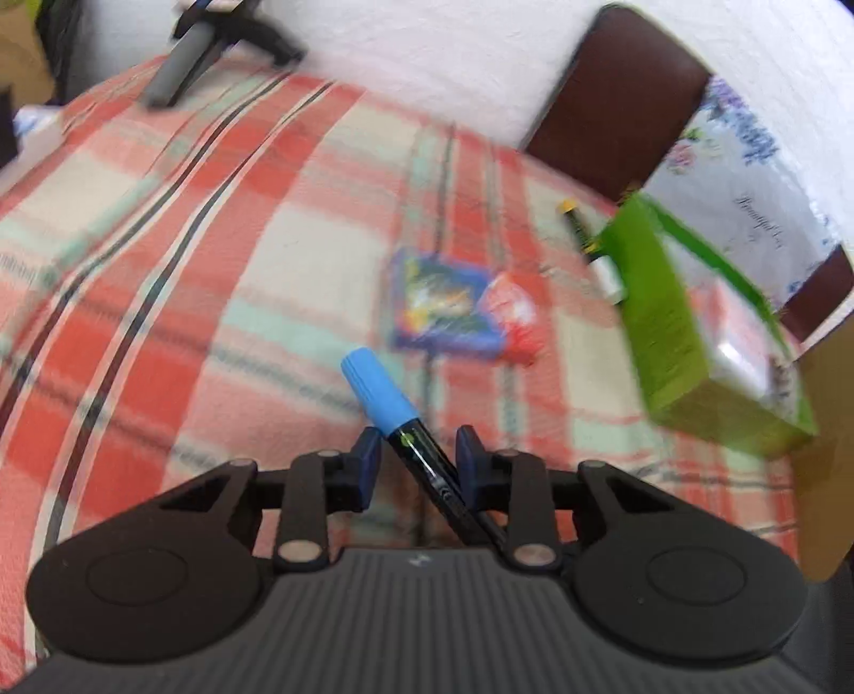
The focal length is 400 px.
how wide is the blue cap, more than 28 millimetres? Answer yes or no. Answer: no
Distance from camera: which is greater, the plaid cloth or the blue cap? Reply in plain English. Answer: It would be the plaid cloth.
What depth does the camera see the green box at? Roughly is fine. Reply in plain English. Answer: Somewhere near 217 millimetres.
